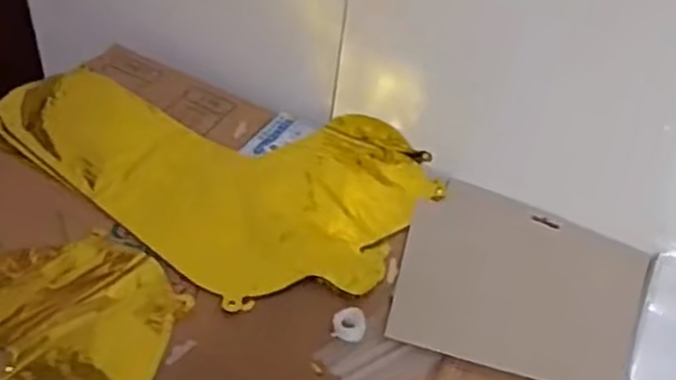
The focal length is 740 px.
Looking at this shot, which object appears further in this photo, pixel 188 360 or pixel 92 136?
pixel 92 136

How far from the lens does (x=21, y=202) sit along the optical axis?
665mm

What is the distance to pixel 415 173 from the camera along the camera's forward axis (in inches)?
29.08

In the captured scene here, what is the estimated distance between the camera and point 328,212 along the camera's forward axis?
68.9 centimetres

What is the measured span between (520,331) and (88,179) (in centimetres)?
41.0

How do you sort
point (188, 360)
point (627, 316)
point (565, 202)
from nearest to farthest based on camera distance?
point (188, 360) < point (627, 316) < point (565, 202)

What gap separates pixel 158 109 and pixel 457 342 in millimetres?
397

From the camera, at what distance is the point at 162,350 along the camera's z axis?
1.857ft

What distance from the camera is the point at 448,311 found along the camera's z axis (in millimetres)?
620

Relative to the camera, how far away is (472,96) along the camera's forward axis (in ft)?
2.279

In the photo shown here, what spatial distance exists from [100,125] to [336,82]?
0.243 meters

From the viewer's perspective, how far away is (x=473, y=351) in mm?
596

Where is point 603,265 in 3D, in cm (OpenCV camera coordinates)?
(24.0, 6.8, 67.6)

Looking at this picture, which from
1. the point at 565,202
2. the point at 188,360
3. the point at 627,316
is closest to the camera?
the point at 188,360

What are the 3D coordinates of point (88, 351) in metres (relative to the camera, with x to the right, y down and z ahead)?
(-0.188, 0.122, 0.559)

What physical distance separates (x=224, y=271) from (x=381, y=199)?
0.569 feet

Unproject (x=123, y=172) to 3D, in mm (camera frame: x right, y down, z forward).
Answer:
(-204, -17, 701)

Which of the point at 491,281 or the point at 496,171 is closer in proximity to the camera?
the point at 491,281

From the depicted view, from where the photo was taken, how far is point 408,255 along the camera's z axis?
0.659 meters

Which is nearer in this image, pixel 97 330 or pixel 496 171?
pixel 97 330

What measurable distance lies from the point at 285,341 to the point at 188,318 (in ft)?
0.259

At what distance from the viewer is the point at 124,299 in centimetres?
59.3

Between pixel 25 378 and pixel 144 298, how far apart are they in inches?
4.06
